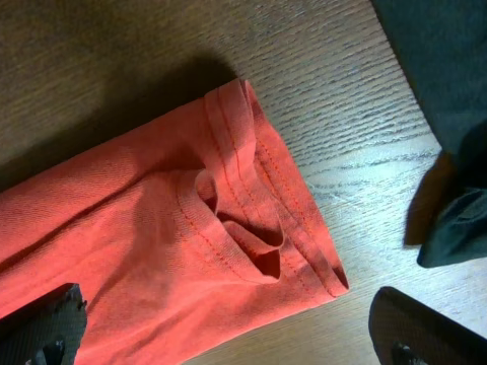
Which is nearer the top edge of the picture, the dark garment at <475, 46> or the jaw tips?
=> The dark garment at <475, 46> is closer to the top edge than the jaw tips.
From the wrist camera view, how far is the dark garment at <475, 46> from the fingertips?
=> 14.4 cm away.
